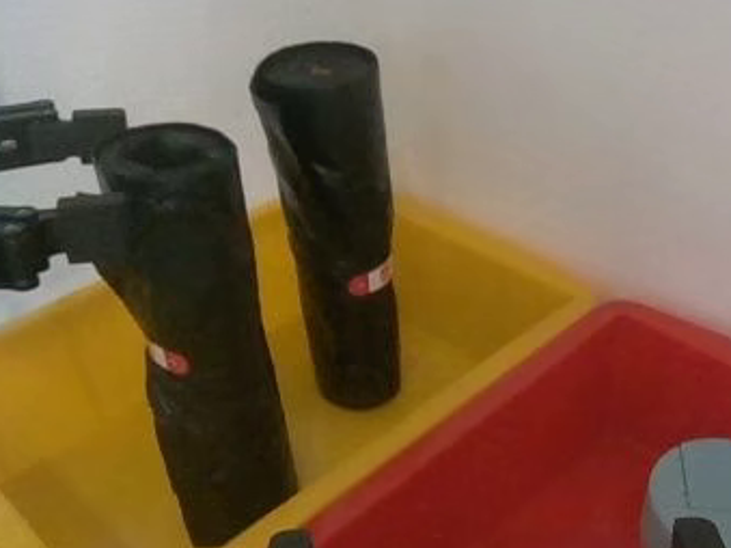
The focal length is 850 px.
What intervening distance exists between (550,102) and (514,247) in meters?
0.071

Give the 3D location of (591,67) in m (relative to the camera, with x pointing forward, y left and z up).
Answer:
(0.337, -0.090, 0.081)

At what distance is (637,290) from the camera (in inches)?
14.24

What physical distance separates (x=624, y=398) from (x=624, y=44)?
14.5 cm

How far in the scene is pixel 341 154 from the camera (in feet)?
1.082

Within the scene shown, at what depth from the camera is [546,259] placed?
385 millimetres

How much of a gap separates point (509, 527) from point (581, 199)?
0.144m

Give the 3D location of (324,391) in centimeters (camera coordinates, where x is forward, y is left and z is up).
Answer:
(40.7, 1.9, -5.7)

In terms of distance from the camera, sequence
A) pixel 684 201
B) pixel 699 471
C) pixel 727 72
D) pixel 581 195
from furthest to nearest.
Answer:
pixel 581 195 → pixel 684 201 → pixel 727 72 → pixel 699 471

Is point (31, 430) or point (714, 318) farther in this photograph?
point (31, 430)

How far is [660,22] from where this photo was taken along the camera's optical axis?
308 millimetres

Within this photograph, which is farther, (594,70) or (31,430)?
(31,430)

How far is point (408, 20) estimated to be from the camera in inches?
15.68

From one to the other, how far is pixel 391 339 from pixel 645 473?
0.128 metres

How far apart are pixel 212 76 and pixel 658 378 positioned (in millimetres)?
331

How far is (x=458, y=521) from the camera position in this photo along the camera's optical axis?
1.015 feet

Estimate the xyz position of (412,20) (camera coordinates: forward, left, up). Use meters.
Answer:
(0.396, -0.022, 0.114)

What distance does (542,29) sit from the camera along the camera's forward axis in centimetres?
34.7

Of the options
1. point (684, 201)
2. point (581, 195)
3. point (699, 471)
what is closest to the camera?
point (699, 471)

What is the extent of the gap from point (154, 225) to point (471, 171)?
0.184 m

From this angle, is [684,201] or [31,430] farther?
[31,430]

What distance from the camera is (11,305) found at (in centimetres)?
50.0

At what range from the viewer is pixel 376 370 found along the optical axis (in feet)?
1.281
